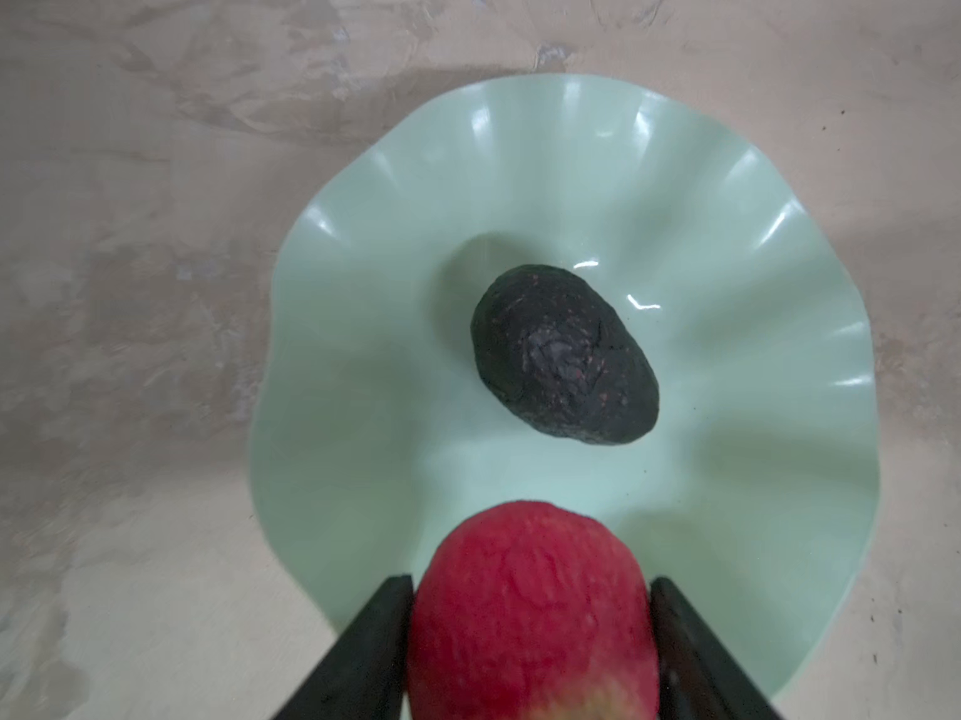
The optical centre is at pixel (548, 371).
Operator: Estimate where the dark avocado is relative to the camera in 3D, returning x, y, z in cm with axes x right, y down, z forward.
Robot: (1.2, -0.1, 15.6)
